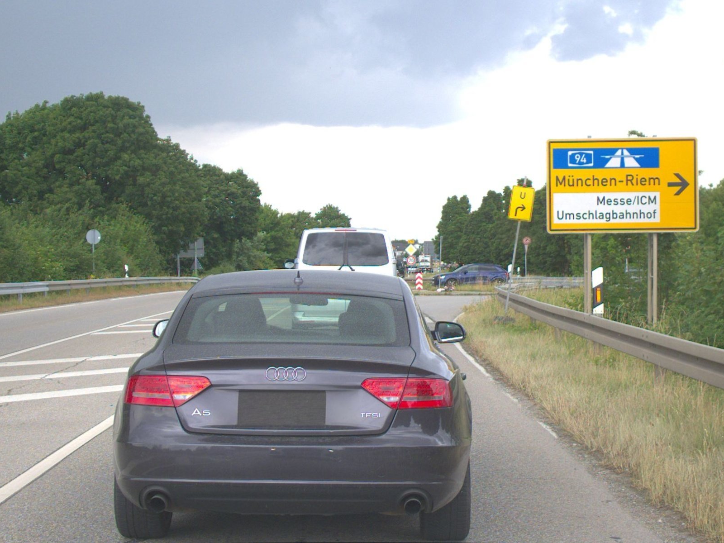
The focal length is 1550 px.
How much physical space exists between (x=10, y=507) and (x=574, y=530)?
3.31 m

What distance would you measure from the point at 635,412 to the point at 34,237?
43.4m

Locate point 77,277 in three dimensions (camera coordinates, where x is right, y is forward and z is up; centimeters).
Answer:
(-1097, 5962, -24)

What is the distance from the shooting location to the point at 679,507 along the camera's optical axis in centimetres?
906

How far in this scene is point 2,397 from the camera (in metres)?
15.9

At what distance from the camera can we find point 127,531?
24.2ft

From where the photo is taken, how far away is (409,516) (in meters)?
7.07

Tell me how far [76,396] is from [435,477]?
9589 mm

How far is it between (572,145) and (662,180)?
5.04 ft

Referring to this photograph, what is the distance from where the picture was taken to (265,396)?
704 centimetres

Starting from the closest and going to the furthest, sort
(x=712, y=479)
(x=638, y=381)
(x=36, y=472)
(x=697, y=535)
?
(x=697, y=535), (x=712, y=479), (x=36, y=472), (x=638, y=381)

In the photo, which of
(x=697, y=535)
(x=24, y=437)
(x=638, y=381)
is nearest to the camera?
(x=697, y=535)

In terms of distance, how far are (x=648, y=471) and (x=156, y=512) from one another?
4.28 m

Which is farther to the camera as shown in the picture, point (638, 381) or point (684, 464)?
point (638, 381)

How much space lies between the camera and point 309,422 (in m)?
6.95

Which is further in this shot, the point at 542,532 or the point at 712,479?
the point at 712,479

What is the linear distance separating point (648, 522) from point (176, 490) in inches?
121

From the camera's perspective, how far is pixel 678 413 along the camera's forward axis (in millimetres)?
12240

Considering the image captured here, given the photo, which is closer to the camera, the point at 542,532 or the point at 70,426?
the point at 542,532

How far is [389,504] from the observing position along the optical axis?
274 inches

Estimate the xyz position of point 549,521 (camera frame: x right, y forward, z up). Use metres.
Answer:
(1.07, 8.82, -1.41)

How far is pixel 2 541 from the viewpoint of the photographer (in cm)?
805

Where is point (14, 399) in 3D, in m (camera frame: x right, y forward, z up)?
(-3.51, 15.67, -1.28)
